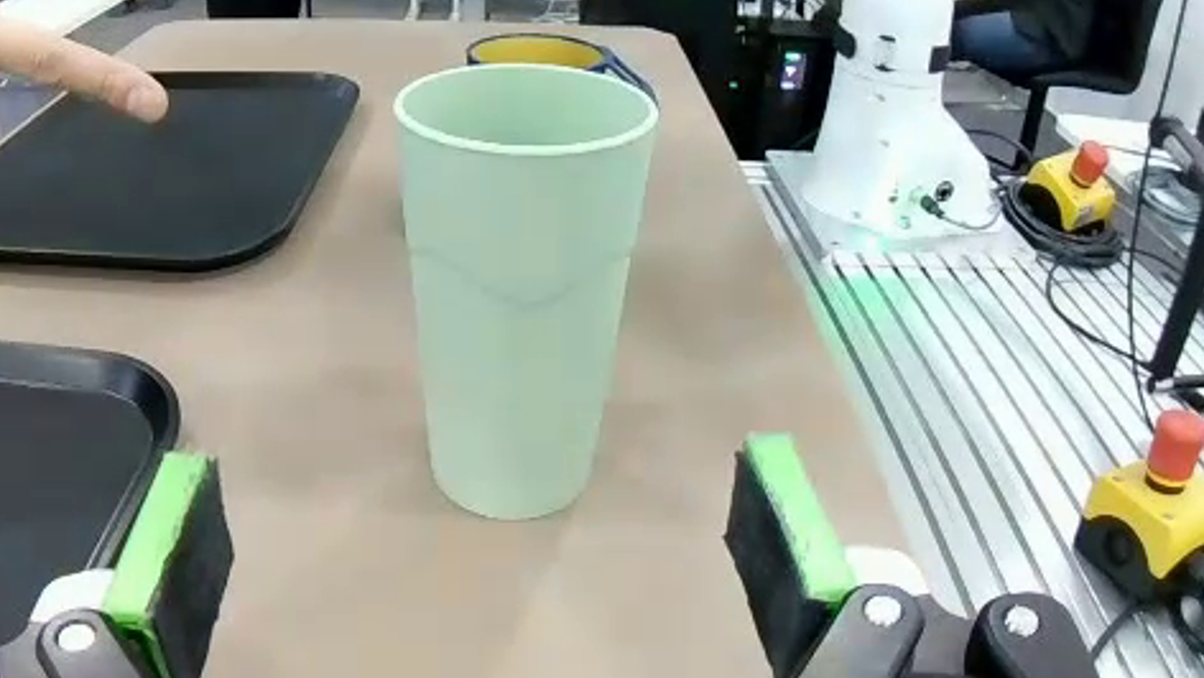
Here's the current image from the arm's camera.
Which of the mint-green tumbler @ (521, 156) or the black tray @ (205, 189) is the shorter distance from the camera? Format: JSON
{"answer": "mint-green tumbler"}
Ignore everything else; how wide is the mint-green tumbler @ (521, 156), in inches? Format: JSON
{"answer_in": 2.9}
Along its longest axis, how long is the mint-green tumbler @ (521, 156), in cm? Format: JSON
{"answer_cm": 17.5}
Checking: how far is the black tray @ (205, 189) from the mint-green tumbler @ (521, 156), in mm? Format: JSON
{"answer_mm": 392}
